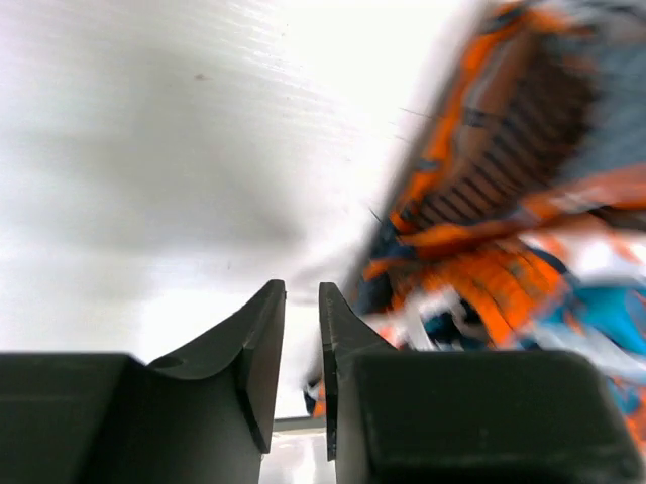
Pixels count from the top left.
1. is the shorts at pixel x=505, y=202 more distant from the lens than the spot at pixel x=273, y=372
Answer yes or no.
yes
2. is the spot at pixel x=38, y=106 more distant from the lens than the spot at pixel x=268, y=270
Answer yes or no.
no
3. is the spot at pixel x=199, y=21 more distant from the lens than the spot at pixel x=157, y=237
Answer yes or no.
no
